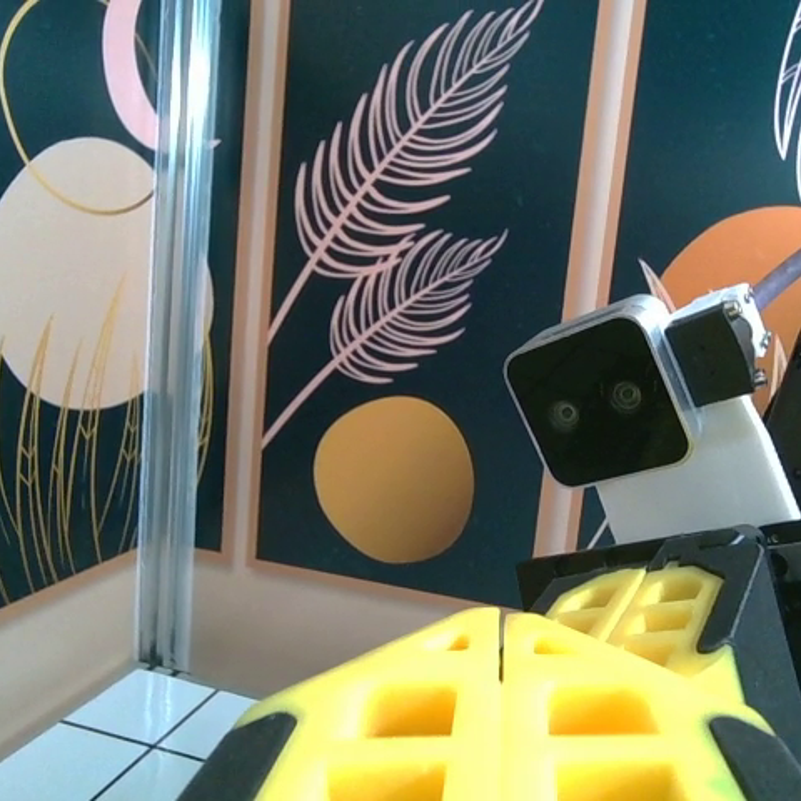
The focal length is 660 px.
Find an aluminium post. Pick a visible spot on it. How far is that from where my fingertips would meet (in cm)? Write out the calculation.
Where the fingertips would meet: pixel (497, 644), depth ≈ 9.4 cm
Aluminium post: pixel (179, 334), depth ≈ 70.2 cm
Forward = object depth - fingertip depth = 70.2 - 9.4 = 60.8 cm
Right of the fingertips ≈ -33.1 cm
Down from the fingertips ≈ -10.9 cm
Total distance = √(forward² + right² + down²) = √(60.8² + (-33.1)² + (-10.9)²) = 70.1 cm
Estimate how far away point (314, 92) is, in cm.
66.3
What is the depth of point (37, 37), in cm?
52.3
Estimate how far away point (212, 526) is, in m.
0.747
